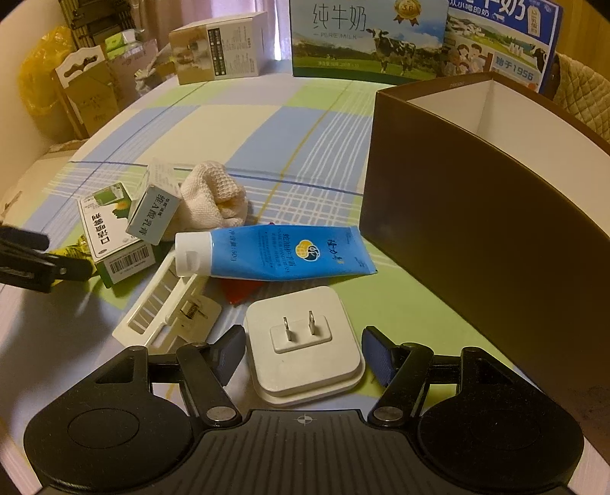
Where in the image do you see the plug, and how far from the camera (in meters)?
(305, 343), 0.129 meters

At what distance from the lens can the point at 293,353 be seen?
12.8cm

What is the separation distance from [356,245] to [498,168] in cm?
13.0

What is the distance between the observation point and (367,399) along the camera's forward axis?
5.67 inches

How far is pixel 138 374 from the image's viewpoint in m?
0.07

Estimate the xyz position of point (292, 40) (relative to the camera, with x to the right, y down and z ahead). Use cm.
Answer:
(-1.9, -40.5, 40.0)

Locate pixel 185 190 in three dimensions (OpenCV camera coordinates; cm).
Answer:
(-8.6, -5.3, 19.0)

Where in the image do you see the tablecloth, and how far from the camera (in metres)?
[290, 126], 0.342 metres

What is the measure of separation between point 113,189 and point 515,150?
17.97 inches

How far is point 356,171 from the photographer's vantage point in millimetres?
281

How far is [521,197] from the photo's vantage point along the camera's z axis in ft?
0.33

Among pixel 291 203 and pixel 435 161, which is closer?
pixel 435 161

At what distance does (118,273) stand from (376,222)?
20.2 cm

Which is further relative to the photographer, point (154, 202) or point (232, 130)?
point (232, 130)

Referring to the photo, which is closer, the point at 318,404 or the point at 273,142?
the point at 318,404

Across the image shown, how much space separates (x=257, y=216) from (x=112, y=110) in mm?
1160

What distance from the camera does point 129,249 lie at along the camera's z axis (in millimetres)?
186

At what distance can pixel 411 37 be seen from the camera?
35.4 cm

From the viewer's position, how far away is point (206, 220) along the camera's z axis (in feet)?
0.61
